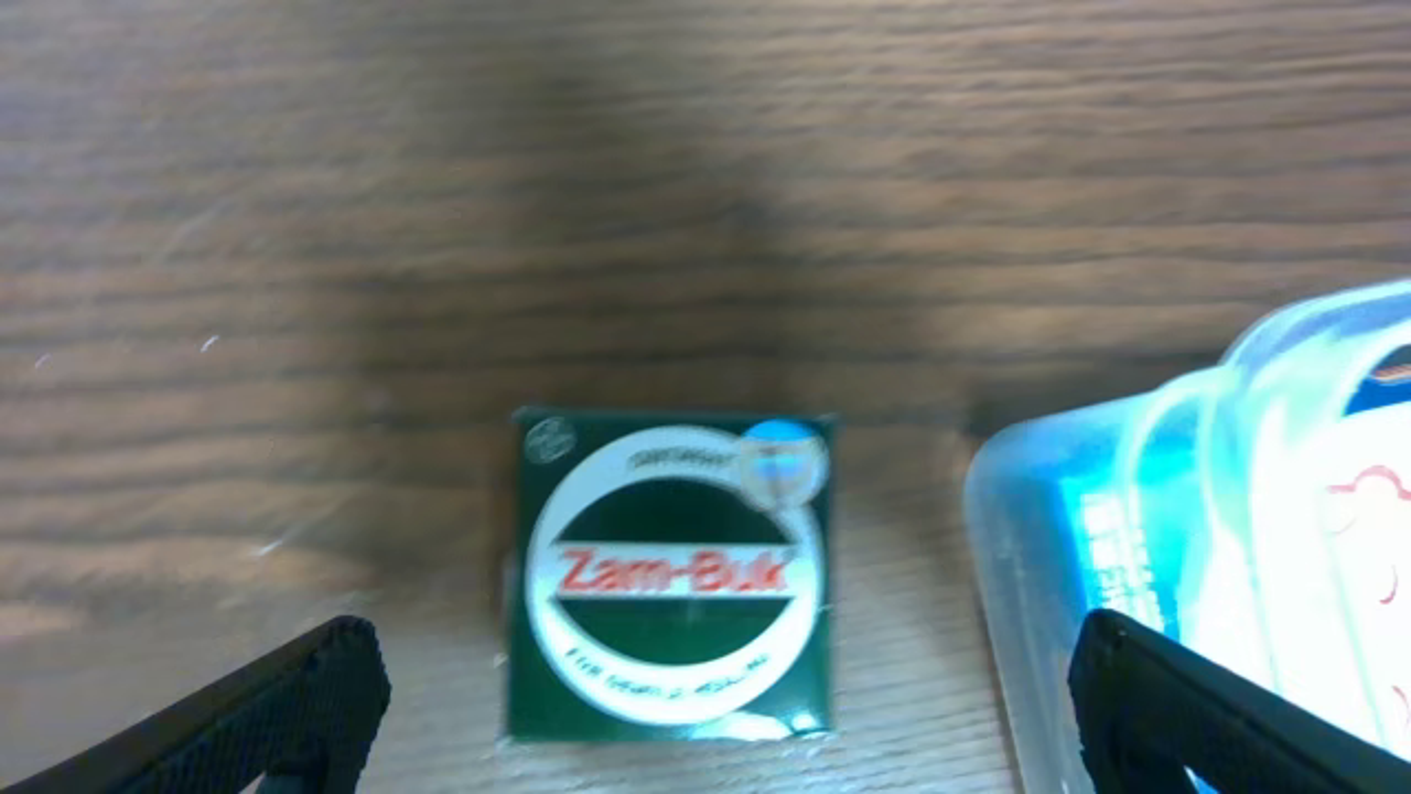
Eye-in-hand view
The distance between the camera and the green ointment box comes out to 13.7 centimeters.
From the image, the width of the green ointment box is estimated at 5.9 centimeters.
